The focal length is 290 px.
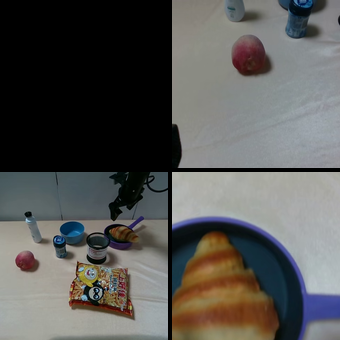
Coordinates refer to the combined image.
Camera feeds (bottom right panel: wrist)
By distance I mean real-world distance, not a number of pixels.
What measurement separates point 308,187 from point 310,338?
0.449 ft

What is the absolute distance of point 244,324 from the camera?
179 mm

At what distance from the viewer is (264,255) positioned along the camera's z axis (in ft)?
0.816

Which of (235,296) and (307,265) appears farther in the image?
(307,265)

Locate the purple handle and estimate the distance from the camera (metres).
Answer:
(334, 306), 0.229 metres

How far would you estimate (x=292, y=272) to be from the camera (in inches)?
9.08

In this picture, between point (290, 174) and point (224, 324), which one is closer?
point (224, 324)

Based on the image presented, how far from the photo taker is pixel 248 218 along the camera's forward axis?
24.9cm

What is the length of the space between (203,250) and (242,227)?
0.035 metres

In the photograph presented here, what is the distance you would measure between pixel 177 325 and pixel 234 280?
47 mm

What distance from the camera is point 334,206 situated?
264 mm

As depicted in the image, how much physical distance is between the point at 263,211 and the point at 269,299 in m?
0.083

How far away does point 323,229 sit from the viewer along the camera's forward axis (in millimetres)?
264

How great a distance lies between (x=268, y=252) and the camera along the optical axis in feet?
0.818

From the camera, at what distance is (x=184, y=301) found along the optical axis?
18.5 centimetres

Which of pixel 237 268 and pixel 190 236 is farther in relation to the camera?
pixel 190 236

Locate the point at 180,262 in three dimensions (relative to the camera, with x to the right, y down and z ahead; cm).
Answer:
(-6.3, 0.5, 23.7)

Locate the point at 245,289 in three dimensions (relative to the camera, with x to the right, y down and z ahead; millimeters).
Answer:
(-7, 22, 186)

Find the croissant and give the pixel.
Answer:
(220, 308)
